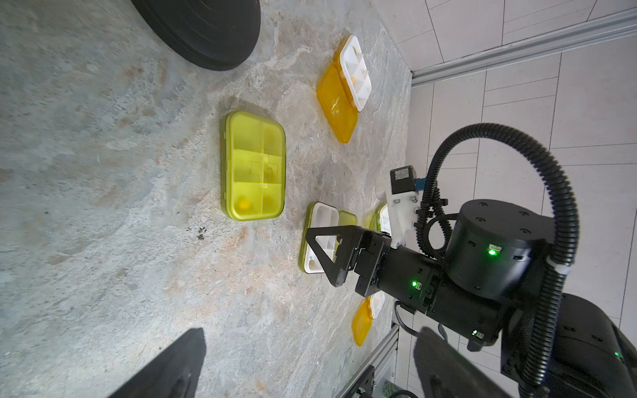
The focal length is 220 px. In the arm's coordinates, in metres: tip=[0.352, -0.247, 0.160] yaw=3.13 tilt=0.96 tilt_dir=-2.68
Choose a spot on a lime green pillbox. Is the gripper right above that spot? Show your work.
Lime green pillbox: pixel (253, 165)
Going straight down, the gripper lands at: (173, 266)
Offset right in the image ~ 0.062 m
Offset up in the image ~ 0.079 m
Image right, in the arm's axes = (cos(yaw), sin(yaw)) = (cos(3.13), sin(3.13)) = (-1.000, 0.012)
Image up, in the arm's axes = (-sin(yaw), cos(yaw)) = (-0.012, -1.000)
Move = offset right * image right + offset up * image up = 0.062 * (-1.000, 0.012) + 0.079 * (-0.012, -1.000) = (-0.063, -0.078) m
New position = tip + move = (0.352, -0.247) + (-0.063, -0.078) = (0.289, -0.325) m
Distance to move = sqrt((-0.063)**2 + (-0.078)**2) = 0.100 m
Lined up (within 0.02 m)? 0.100 >= 0.02, so no
